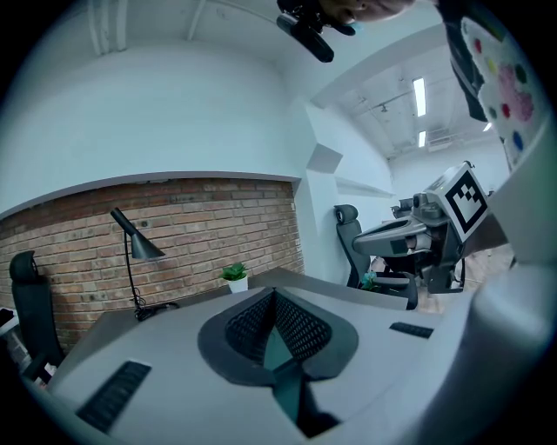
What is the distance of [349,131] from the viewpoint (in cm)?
200.4

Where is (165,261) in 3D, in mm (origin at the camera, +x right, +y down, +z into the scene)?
(-618, 215, 584)

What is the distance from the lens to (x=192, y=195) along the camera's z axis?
0.701m

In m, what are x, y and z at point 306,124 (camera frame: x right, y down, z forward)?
(0.234, -0.780, 0.889)

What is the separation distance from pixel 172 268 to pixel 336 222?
1.278 m

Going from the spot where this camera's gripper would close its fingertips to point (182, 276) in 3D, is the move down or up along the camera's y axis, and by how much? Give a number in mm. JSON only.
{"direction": "down", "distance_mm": 259}

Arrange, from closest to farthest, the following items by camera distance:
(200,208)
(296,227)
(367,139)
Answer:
(200,208) < (296,227) < (367,139)

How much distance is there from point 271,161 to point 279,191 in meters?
0.269

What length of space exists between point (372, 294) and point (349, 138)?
2.488m

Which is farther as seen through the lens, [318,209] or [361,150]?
[361,150]

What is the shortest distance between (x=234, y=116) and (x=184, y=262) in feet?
3.283

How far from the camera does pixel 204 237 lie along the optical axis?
2.364 feet

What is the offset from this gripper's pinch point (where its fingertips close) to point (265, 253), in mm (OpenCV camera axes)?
(-92, 175, 840)

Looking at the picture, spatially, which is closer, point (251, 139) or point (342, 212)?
point (251, 139)

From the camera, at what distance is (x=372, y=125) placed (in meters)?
2.570

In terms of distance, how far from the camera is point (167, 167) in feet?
1.697

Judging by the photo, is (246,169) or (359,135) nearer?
(246,169)

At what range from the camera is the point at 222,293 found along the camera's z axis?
0.660 metres

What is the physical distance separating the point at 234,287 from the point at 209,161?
689 millimetres

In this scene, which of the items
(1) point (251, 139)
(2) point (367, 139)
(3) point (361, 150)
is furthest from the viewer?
(2) point (367, 139)

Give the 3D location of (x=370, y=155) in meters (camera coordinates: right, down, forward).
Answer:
(2.233, -1.624, 2.563)

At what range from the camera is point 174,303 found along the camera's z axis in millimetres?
525

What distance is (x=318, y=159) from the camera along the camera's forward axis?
98.9 cm

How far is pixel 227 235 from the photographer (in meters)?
0.804

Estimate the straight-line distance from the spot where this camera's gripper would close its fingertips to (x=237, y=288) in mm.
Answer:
615

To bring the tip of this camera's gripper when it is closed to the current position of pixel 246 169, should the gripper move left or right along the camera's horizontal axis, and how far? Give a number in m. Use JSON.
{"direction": "left", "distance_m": 0.197}

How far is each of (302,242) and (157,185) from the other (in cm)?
113.5
